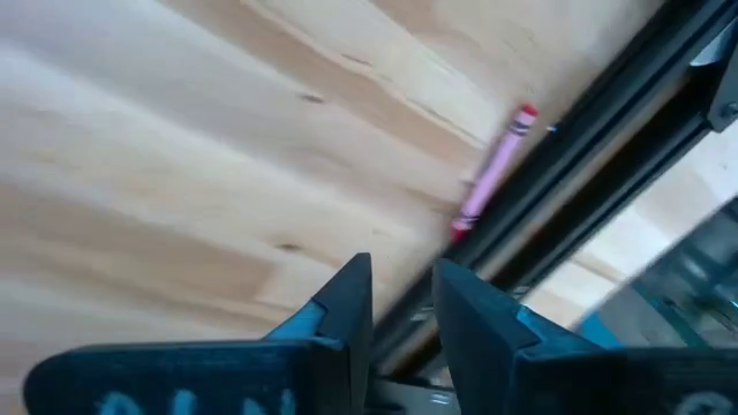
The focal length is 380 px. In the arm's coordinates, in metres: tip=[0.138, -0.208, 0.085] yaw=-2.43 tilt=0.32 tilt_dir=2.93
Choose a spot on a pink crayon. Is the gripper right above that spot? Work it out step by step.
Pink crayon: pixel (486, 186)
Where the gripper would land: (360, 135)
Gap right in the picture ≈ 0.071 m
Gap up in the picture ≈ -0.037 m
Picture right, in the arm's axes = (cos(yaw), sin(yaw)) = (cos(-2.43), sin(-2.43)) = (-0.757, -0.653)
Picture up, in the arm's axes = (-sin(yaw), cos(yaw)) = (0.653, -0.757)
Move = gap right * picture right + gap up * picture up = 0.071 * (-0.757, -0.653) + (-0.037) * (0.653, -0.757) = (-0.078, -0.018) m
New position = tip + move = (0.138, -0.208) + (-0.078, -0.018) = (0.060, -0.226) m
Length of the move = sqrt((-0.078)^2 + (-0.018)^2) = 0.080 m
Lined up (within 0.02 m)? 0.080 >= 0.02, so no
